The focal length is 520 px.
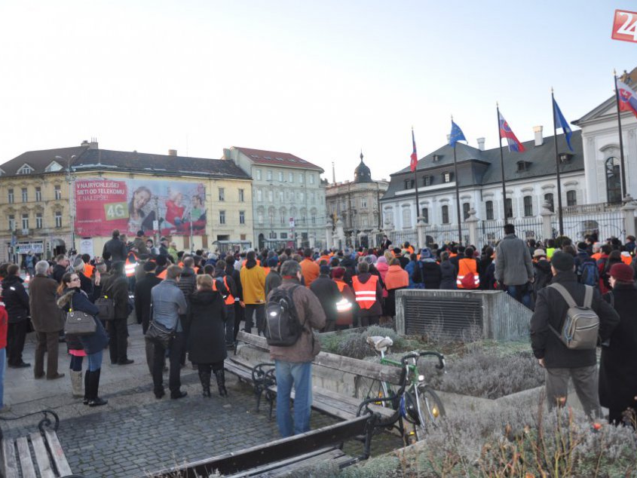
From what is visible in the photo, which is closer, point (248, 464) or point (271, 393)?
point (248, 464)

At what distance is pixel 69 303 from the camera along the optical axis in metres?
7.21

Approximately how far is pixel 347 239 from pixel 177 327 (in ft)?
110

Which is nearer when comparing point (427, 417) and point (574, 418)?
point (574, 418)

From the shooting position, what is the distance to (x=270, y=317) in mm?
5366

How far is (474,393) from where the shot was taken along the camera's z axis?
230 inches

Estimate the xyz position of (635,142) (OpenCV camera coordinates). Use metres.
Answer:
(25.66, -7.84, 42.82)

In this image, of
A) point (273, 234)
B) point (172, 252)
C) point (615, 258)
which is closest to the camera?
point (615, 258)

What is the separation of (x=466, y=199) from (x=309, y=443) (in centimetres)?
5607

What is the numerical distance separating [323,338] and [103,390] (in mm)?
3656

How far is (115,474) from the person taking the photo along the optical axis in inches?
200

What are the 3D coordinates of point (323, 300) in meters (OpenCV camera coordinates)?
(0.08, 1.10, 9.32)

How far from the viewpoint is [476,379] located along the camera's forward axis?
6030 millimetres

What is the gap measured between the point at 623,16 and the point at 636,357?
23.2 metres

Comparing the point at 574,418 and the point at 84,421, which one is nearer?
the point at 574,418

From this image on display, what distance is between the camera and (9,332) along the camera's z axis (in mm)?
9994

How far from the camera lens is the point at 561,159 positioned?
2055 inches

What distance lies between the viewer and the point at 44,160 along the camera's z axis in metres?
65.8

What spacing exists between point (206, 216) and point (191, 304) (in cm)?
6107

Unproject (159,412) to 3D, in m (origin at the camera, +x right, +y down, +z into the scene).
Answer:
(-2.18, 2.37, 7.04)

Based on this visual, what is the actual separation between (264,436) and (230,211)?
65.6 m

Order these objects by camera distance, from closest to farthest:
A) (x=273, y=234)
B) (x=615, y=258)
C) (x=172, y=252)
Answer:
(x=615, y=258)
(x=172, y=252)
(x=273, y=234)

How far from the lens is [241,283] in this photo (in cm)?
1132
